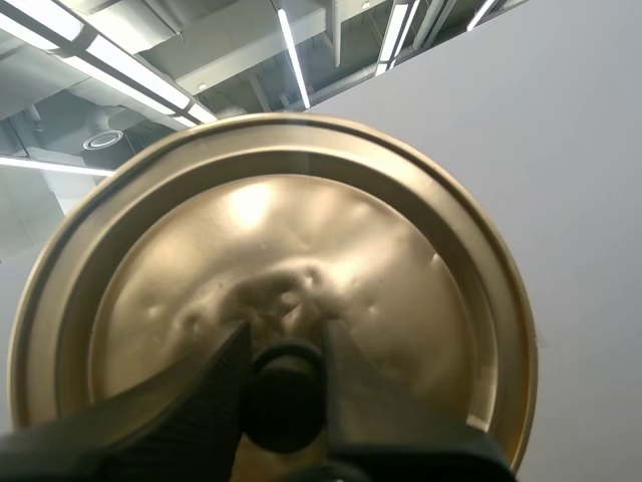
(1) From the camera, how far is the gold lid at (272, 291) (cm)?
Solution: ~14.0 cm.
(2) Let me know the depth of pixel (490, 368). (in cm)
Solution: ~14.3 cm.
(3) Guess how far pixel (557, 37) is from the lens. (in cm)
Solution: ~49.1 cm.
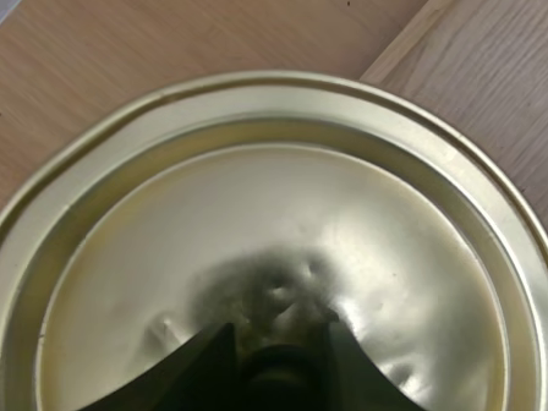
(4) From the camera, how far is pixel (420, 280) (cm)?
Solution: ~14.2 cm.
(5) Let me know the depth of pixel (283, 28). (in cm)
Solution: ~22.9 cm.
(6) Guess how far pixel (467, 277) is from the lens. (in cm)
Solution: ~14.1 cm.
